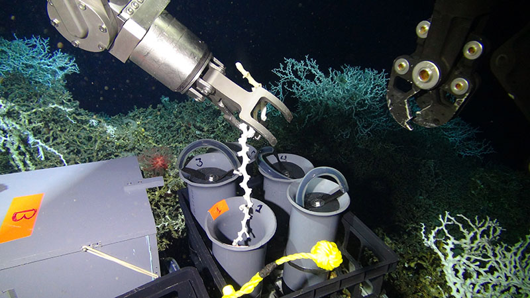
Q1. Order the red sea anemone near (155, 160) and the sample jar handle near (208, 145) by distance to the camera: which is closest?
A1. The sample jar handle is closer to the camera.

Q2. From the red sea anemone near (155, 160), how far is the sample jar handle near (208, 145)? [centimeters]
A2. It comes to 40.3 cm.

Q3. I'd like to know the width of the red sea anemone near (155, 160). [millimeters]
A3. Looks like 111 mm.

